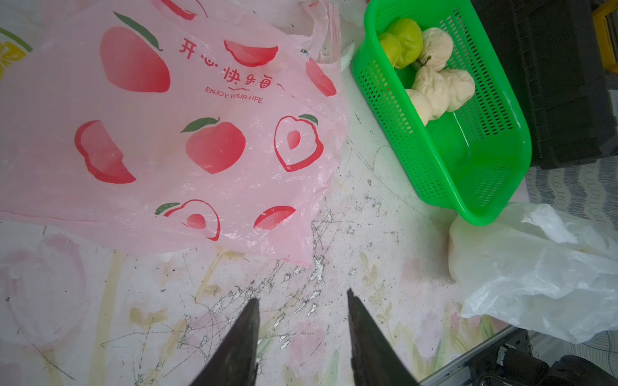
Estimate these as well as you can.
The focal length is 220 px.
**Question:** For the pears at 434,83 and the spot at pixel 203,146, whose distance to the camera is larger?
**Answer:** The pears at 434,83.

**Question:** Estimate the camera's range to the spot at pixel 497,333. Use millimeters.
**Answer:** 472 millimeters.

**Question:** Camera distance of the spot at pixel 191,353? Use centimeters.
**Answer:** 25.9 centimeters.

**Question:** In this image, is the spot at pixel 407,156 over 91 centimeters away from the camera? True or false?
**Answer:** False.

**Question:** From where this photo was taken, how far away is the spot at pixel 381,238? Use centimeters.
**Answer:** 38.2 centimeters.

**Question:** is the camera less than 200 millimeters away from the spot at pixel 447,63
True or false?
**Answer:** False.

